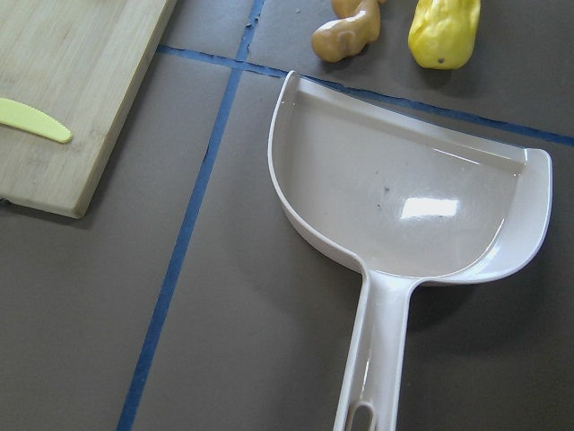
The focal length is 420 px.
[request] the depth at the spot at pixel x=434, y=247?
A) 10.1 cm
B) 34.1 cm
C) 5.5 cm
D) 18.6 cm
[reply] B
[request] Depth estimate for the spot at pixel x=263, y=306, please.
A) 75.2 cm
B) 31.7 cm
C) 48.8 cm
D) 20.6 cm
[reply] B
[request] How far away does the spot at pixel x=7, y=183 sit from the point where this was shot?
A) 32.2 cm
B) 16.9 cm
C) 61.4 cm
[reply] A
[request] Estimate the distance from the camera to the spot at pixel x=565, y=397.
A) 13.3 cm
B) 20.2 cm
C) 30.8 cm
[reply] C
[request] Tell me the distance from the viewpoint to the spot at pixel x=97, y=289.
A) 31.3 cm
B) 51.6 cm
[reply] A
